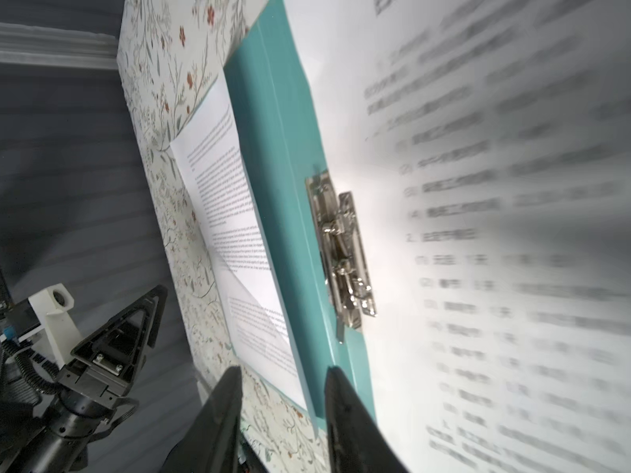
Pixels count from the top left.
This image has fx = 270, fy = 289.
From where this photo was taken, how far away is the point at column 141, row 177?
Around 0.606 m.
Locate the metal clip and estimate the distance from the camera (metres).
column 342, row 249, 0.167 m
Depth of the point at column 55, row 430 from the viewer?
Around 0.247 m.
